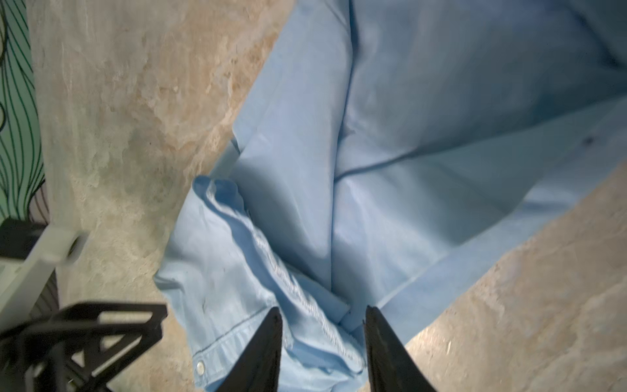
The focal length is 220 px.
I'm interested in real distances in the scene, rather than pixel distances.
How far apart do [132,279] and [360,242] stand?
1.258 ft

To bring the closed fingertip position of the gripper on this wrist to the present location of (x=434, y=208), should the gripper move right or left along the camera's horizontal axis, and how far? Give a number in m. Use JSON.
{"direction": "right", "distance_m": 0.077}

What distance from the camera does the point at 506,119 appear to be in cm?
14.2

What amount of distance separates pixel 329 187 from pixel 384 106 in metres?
0.072

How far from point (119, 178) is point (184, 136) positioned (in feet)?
0.527

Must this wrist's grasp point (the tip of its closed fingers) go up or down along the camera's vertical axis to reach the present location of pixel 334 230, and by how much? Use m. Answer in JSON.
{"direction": "up", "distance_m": 0.021}

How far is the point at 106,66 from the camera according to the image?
1.034 ft

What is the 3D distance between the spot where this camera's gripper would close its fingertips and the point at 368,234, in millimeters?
88

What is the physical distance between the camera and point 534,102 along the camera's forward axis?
5.35 inches

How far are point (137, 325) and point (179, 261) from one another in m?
0.066

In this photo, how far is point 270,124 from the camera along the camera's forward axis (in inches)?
7.34

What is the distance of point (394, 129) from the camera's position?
16.7cm

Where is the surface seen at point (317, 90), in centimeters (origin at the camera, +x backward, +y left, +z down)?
(-16.7, 0.3, -7.3)

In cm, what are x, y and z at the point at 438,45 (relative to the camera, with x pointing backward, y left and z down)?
(-15.6, -8.3, -9.8)

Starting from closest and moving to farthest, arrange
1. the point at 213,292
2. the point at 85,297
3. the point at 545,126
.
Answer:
the point at 545,126 < the point at 213,292 < the point at 85,297

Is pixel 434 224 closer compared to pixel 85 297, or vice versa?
pixel 434 224

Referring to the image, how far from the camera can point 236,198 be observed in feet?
0.627

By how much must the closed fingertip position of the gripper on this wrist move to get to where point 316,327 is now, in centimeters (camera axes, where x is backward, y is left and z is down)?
(-7.3, 0.3, 4.5)

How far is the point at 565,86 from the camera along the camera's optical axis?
130mm

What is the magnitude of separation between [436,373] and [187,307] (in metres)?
0.256

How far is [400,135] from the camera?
165 millimetres

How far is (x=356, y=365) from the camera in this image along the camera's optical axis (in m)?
0.168

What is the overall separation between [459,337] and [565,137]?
0.480 feet

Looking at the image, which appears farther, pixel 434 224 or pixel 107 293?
pixel 107 293

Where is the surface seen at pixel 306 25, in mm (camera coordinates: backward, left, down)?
(-167, 12, -119)

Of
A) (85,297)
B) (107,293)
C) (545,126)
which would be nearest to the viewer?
(545,126)

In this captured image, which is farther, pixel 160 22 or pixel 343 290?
pixel 160 22
